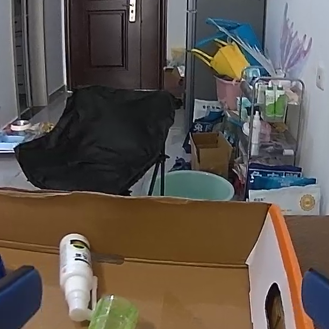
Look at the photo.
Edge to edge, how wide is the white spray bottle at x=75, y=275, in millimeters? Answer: Best guess: 30 mm.
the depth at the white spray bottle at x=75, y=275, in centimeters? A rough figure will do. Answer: The depth is 31 cm.
